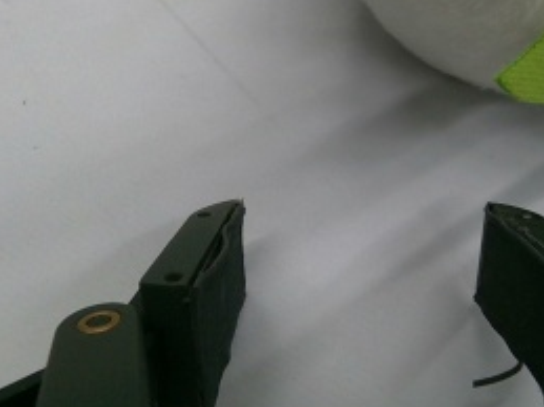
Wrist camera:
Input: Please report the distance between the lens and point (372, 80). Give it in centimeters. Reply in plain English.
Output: The z-distance from the camera to point (372, 80) is 14.4 cm.
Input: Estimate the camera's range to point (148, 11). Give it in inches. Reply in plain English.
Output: Point (148, 11) lies at roughly 6.2 in from the camera.
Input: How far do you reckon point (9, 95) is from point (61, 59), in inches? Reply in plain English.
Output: The Euclidean distance from point (9, 95) to point (61, 59) measures 0.7 in.
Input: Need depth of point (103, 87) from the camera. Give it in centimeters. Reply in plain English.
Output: Seen from the camera, point (103, 87) lies at a depth of 14.3 cm.
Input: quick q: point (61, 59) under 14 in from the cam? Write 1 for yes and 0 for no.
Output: 1
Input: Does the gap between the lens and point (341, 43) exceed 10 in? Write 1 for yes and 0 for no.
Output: 0
